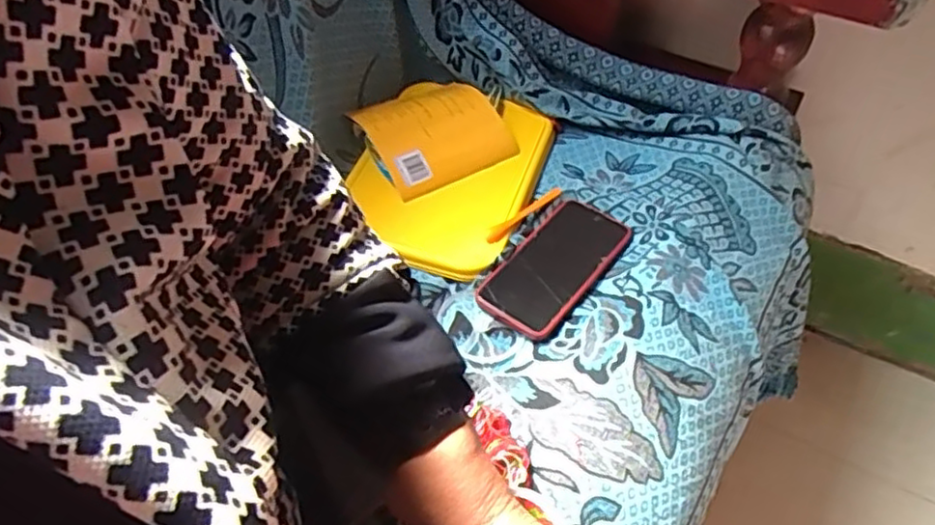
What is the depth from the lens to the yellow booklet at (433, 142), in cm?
72.4
